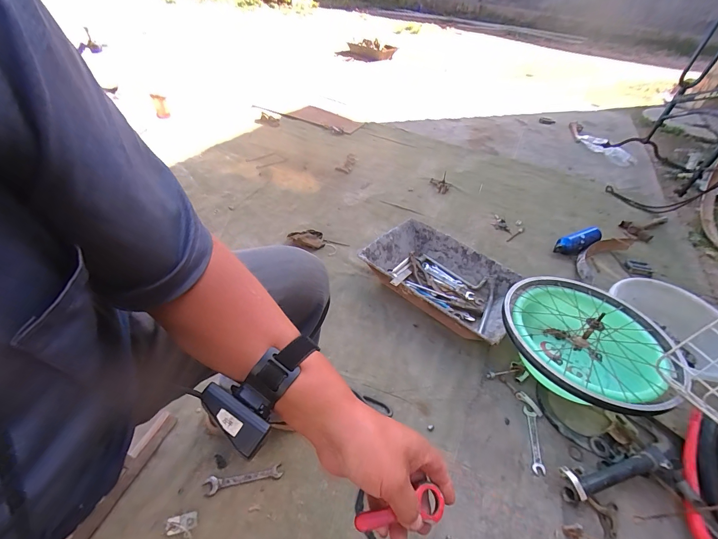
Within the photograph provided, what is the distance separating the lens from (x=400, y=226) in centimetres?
118.1

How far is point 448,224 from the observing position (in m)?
1.34

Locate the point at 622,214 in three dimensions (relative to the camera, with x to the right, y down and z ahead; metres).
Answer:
(1.138, -0.237, 1.423)

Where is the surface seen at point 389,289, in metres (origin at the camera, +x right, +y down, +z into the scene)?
(0.101, 0.066, 1.080)

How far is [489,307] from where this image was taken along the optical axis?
3.441ft

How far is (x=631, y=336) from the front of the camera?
0.82 m

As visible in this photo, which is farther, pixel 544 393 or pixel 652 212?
pixel 652 212

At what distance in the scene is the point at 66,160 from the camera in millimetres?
160

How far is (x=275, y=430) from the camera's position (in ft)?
2.46

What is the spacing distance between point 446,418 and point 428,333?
9.85 inches

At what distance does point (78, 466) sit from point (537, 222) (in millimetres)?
1589

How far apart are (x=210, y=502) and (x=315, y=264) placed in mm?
528

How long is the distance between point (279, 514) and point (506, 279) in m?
0.87

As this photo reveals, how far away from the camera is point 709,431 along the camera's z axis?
743mm

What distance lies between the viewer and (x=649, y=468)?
690 mm

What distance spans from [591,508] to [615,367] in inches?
12.56

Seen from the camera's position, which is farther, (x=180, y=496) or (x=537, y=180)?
(x=537, y=180)

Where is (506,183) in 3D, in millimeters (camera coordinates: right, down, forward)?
(716, -416, 1599)

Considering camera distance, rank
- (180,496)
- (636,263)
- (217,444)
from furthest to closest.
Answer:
(636,263) → (217,444) → (180,496)

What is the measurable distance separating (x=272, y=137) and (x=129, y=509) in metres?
1.76

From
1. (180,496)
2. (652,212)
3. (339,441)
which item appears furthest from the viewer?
(652,212)

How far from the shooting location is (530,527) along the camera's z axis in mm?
647

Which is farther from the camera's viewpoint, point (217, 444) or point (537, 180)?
point (537, 180)
